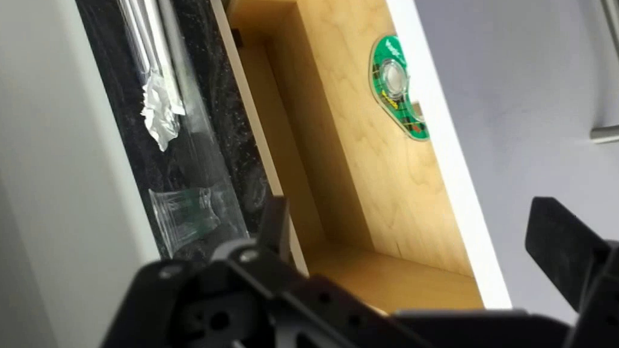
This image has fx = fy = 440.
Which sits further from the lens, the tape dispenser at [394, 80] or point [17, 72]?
Point [17, 72].
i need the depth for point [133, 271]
96.5 cm.
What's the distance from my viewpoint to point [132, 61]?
101.5 cm.
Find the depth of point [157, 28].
54.0 cm.
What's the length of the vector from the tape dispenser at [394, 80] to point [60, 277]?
81.7 cm.
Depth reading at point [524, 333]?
9.0 cm.
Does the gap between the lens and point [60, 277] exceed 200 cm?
No.
